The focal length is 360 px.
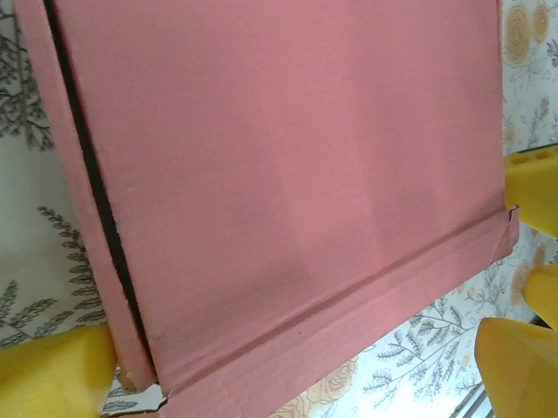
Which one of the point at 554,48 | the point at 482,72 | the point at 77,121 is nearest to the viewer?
the point at 77,121

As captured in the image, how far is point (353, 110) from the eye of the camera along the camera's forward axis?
12.2 cm

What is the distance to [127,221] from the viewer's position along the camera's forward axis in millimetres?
84

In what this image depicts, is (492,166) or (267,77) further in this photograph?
(492,166)

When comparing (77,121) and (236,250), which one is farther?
(236,250)

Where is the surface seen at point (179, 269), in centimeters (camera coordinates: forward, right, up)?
(9.2, -2.5, -1.5)

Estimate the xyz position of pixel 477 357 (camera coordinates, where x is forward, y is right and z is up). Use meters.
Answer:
(0.093, 0.052, -0.039)

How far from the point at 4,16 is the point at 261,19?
2.54 inches

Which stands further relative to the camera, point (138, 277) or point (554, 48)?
point (554, 48)

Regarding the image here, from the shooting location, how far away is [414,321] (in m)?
0.22

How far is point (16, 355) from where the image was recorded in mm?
76

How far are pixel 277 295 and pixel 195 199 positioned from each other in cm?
3.9

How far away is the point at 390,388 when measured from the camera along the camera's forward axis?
0.21 m

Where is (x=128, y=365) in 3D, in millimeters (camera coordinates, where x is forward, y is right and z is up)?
(89, -37, -39)

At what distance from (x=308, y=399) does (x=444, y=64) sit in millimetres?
164

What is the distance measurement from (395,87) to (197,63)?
78mm

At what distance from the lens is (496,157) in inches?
7.17

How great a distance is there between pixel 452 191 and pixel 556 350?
0.10 m

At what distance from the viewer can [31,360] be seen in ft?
0.24

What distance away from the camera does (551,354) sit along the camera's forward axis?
69 millimetres

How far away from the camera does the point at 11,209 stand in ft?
0.32

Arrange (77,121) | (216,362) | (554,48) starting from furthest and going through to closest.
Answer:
(554,48), (216,362), (77,121)

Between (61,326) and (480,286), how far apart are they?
0.27 m
